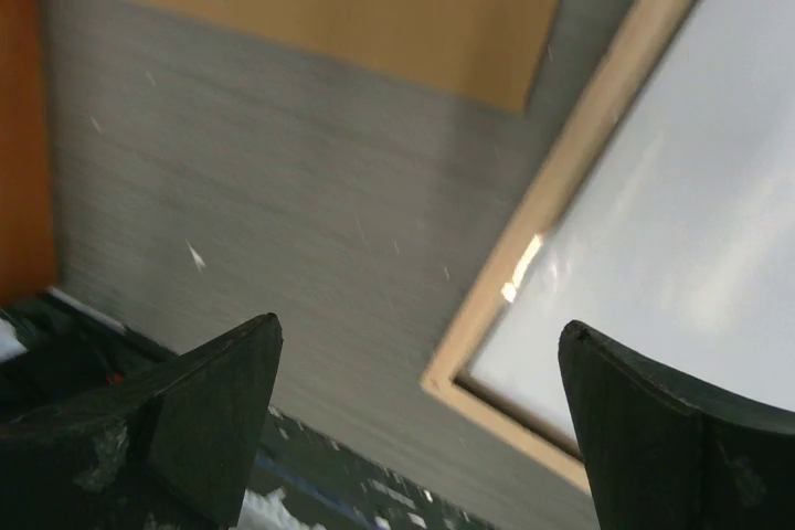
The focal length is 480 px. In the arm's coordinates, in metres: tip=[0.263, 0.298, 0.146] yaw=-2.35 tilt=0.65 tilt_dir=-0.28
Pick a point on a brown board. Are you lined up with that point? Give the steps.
Brown board: pixel (460, 46)
Where the gripper would land if it went straight down: (502, 235)
Offset right in the picture ≈ -0.024 m
Offset up in the picture ≈ 0.097 m
Picture right, in the arm's axes = (cos(yaw), sin(yaw)) = (cos(-2.35), sin(-2.35)) = (-0.703, -0.711)
Picture up, in the arm's axes = (-sin(yaw), cos(yaw)) = (0.711, -0.703)
Move = offset right × picture right + offset up × picture up = -0.024 × (-0.703, -0.711) + 0.097 × (0.711, -0.703) = (0.086, -0.051) m
Goal = tip + move = (0.263, 0.298) + (0.086, -0.051) = (0.349, 0.247) m
Distance to move = √(0.086² + (-0.051)²) = 0.100 m
Lined up (within 0.02 m)? 0.100 ≥ 0.02, so no
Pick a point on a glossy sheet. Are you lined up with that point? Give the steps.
Glossy sheet: pixel (720, 256)
Where the gripper would land if it went straight down: (502, 235)
Offset right in the picture ≈ 0.108 m
Offset up in the picture ≈ -0.003 m
Picture right, in the arm's axes = (cos(yaw), sin(yaw)) = (cos(-2.35), sin(-2.35)) = (-0.703, -0.711)
Picture up, in the arm's axes = (-sin(yaw), cos(yaw)) = (0.711, -0.703)
Move = offset right × picture right + offset up × picture up = 0.108 × (-0.703, -0.711) + (-0.003) × (0.711, -0.703) = (-0.078, -0.075) m
Goal = tip + move = (0.263, 0.298) + (-0.078, -0.075) = (0.185, 0.223) m
Distance to move = √((-0.078)² + (-0.075)²) = 0.108 m
Lined up (within 0.02 m)? 0.108 ≥ 0.02, so no
